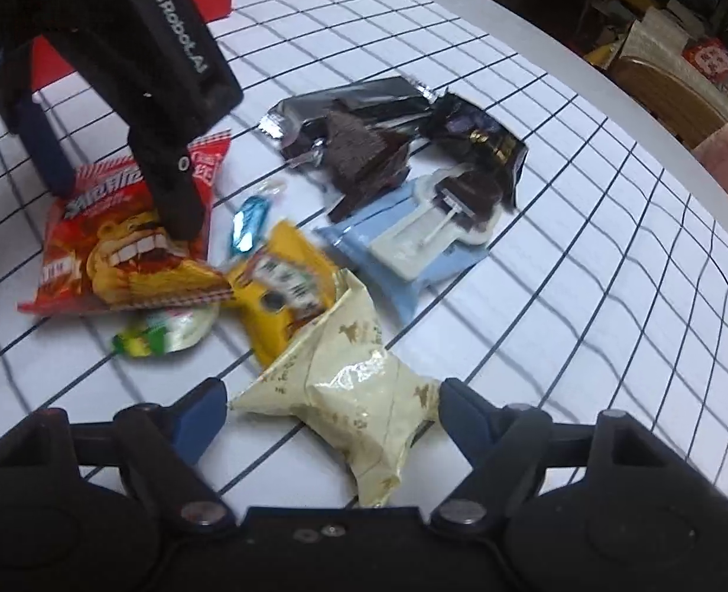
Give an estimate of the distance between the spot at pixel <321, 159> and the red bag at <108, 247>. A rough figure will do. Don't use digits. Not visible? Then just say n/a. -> Thirteen centimetres.
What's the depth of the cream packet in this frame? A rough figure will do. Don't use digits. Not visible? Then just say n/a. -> Fourteen centimetres.
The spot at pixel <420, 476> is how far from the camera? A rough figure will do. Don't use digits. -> Eighteen centimetres.
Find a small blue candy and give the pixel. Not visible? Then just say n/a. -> <250, 223>
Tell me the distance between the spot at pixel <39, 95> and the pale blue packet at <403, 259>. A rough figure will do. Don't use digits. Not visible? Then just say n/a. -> Twenty-nine centimetres.
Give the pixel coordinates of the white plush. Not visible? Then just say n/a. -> n/a
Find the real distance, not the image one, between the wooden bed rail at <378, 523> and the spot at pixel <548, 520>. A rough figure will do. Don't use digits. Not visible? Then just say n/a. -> n/a
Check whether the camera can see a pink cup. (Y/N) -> N.
